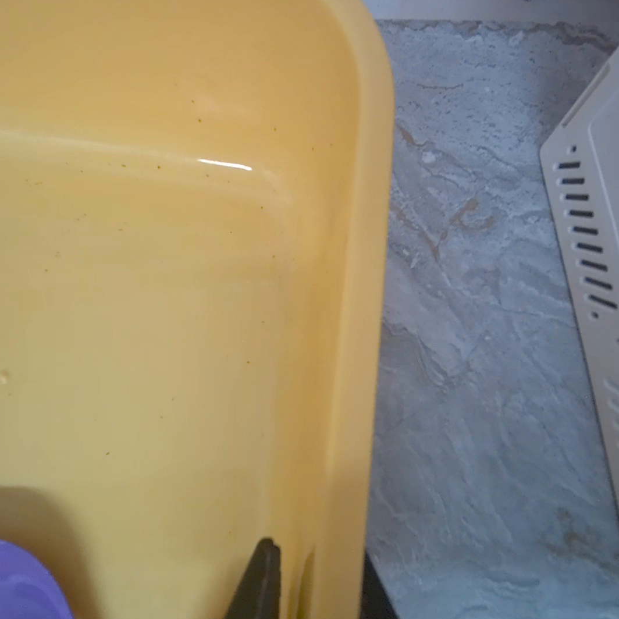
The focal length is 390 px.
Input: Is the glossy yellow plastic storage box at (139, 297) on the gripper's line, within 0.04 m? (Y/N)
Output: N
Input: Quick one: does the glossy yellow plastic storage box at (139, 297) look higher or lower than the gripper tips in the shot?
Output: higher
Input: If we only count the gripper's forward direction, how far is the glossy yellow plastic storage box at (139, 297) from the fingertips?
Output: around 6.4 cm
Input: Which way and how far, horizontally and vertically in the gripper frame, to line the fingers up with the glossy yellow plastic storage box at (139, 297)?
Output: 6.1 cm left, then 3.9 cm up
